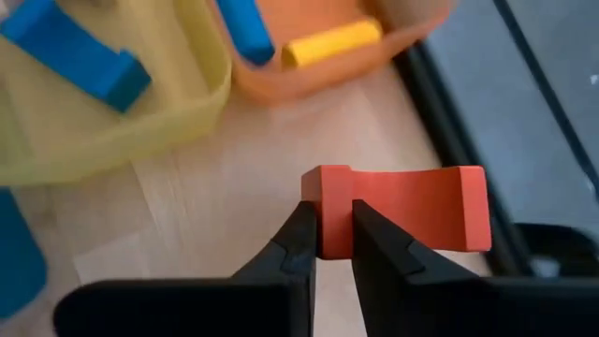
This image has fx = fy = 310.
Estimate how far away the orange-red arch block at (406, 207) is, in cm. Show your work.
True size ≈ 5.9 cm
Edge pixels: (315, 213), (488, 203)
Size in the image = √((488 − 315)² + (213 − 203)²) = 173 px
Depth = focal length × true size / size in the image = 310 × 5.9 / 173 = 10.6 cm
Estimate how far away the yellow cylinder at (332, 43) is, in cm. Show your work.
True size ≈ 6.6 cm
Edge pixels: (282, 58), (381, 29)
Size in the image = √((381 − 282)² + (58 − 29)²) = 103 px
Depth = focal length × true size / size in the image = 310 × 6.6 / 103 = 19.9 cm
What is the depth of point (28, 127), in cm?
17.6
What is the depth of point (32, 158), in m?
0.173
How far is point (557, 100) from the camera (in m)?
1.314
